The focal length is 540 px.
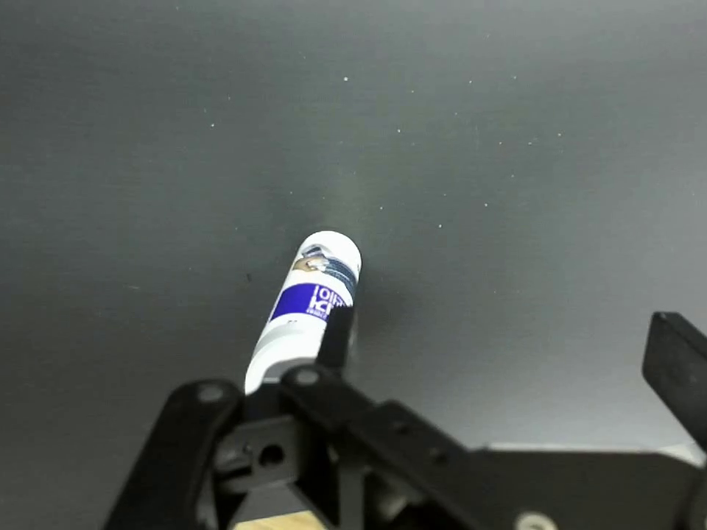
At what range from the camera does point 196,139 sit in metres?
0.485

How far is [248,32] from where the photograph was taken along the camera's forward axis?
0.437 meters

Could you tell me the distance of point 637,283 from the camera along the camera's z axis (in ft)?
1.668

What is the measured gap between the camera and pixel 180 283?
21.99 inches

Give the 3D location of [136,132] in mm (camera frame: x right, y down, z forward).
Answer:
(-186, -115, 487)

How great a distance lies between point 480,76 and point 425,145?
72mm

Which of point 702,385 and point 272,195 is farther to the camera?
point 272,195

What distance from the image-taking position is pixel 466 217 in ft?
1.616

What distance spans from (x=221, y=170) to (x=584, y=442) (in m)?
0.498

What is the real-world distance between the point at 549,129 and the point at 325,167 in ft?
0.646

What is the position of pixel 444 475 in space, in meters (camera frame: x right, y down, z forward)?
(0.014, 0.031, 0.079)

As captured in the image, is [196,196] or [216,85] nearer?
[216,85]

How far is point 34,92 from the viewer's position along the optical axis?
0.480m

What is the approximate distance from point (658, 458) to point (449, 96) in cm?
39.4

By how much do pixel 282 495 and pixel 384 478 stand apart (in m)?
0.667

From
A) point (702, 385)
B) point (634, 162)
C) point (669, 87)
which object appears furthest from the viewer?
point (634, 162)

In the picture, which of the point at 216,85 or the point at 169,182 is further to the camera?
the point at 169,182

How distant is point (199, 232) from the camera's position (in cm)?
52.9

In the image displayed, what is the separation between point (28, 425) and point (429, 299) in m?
0.501

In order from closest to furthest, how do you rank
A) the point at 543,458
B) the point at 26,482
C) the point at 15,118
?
the point at 543,458, the point at 15,118, the point at 26,482

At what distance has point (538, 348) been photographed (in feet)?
1.814

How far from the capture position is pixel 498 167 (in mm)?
468

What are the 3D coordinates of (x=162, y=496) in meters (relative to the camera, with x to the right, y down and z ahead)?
(-0.028, 0.035, 0.084)
